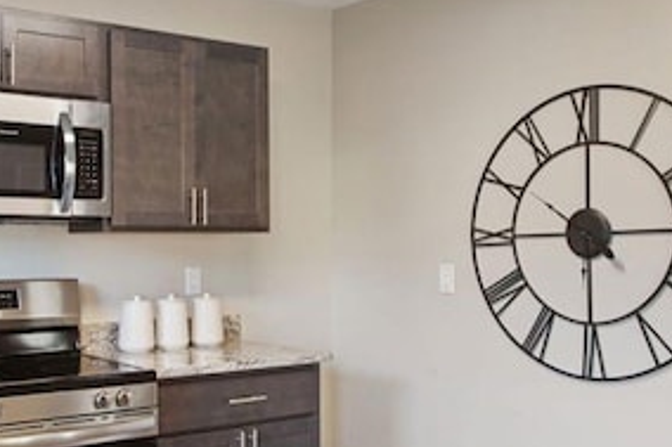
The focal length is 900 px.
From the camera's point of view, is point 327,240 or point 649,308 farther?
point 327,240

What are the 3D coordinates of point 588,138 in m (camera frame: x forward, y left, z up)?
(3.33, -0.89, 0.30)

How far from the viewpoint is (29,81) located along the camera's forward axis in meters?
3.02

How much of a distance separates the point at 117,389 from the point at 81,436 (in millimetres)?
189

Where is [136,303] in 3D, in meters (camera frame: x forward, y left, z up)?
(3.48, 0.79, -0.32)

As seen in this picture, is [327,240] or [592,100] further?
[327,240]

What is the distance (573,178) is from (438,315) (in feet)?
2.83

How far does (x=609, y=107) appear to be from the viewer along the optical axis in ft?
10.7

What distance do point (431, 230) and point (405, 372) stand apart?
644 mm

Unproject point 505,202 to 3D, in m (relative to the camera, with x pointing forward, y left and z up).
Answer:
(3.61, -0.65, 0.08)

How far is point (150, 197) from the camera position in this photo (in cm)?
331

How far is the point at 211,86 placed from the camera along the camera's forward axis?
3.49m

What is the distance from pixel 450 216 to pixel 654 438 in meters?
1.18

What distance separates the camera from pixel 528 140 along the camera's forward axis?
352 centimetres

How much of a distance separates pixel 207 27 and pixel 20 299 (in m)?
1.49

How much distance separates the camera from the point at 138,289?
12.1 ft

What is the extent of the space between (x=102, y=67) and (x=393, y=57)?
145 centimetres

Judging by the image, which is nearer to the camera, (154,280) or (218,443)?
(218,443)

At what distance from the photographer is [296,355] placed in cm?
344

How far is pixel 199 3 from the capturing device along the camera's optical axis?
3950 millimetres

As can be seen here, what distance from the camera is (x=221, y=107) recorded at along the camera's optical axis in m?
3.52
